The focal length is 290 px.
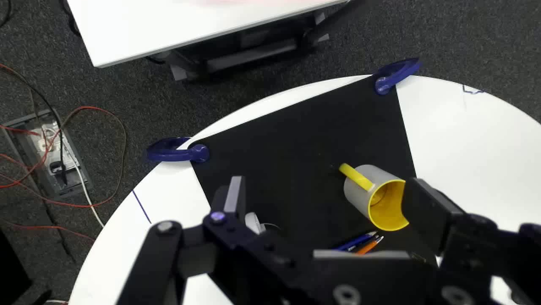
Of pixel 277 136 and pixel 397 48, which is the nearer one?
pixel 277 136

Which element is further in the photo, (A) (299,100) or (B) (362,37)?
(B) (362,37)

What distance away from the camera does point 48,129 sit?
1.154 m

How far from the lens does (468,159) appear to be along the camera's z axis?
0.547m

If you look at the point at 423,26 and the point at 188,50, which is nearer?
the point at 188,50

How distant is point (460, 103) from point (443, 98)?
36mm

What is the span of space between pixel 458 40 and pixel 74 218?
72.78 inches

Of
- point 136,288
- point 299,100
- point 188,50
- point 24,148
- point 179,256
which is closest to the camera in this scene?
point 136,288

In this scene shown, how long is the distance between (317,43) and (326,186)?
869 millimetres

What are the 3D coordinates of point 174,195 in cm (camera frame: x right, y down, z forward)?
(-15.5, 7.3, 49.0)

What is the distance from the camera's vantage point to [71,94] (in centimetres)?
113.4

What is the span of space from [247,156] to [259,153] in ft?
0.071

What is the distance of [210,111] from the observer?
1.212 m

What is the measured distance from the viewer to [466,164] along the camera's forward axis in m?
0.549

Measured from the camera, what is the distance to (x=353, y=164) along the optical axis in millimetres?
518

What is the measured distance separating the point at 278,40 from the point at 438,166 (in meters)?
0.800

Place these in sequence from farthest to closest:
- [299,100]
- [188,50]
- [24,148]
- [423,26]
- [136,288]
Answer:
[423,26]
[24,148]
[188,50]
[299,100]
[136,288]

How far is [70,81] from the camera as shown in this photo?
112.4 cm

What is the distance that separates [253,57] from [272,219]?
78.8 centimetres

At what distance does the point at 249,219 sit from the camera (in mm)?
484

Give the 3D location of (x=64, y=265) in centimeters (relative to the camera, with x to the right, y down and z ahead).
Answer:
(-89.7, 50.2, 128.5)

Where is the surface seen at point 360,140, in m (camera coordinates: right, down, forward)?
(0.166, -0.020, 0.511)

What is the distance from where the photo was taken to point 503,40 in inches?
51.33
